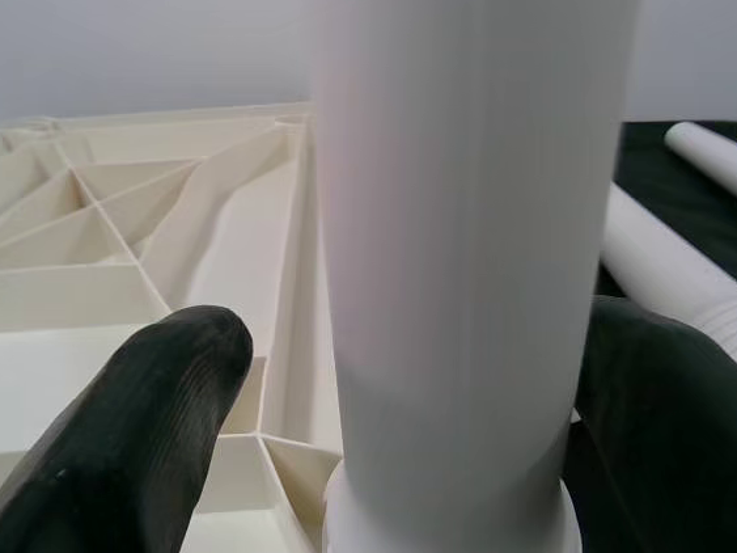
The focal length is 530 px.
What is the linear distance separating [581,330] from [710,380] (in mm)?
16

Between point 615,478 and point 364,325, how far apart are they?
40 millimetres

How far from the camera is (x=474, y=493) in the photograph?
0.071 m

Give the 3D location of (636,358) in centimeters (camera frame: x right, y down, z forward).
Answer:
(3.7, 1.1, 7.2)

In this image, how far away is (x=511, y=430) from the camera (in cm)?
6.8

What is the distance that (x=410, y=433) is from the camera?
0.068 m

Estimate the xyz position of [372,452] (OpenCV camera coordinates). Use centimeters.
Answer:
(0.1, 2.4, 7.2)

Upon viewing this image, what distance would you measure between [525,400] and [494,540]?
0.080 feet

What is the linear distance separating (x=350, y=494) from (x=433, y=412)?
2.5cm

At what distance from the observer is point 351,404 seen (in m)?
0.072

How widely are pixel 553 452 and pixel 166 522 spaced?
5.2 centimetres

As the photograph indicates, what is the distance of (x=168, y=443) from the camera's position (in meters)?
0.063

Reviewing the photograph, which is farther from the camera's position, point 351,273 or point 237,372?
point 237,372

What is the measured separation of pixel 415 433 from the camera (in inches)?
2.66

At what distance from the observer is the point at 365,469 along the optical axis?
75mm

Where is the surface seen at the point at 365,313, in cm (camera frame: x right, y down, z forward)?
(0.0, 0.4, 6.3)

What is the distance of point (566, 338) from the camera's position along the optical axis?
0.214 ft

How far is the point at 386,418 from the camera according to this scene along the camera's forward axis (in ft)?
0.223
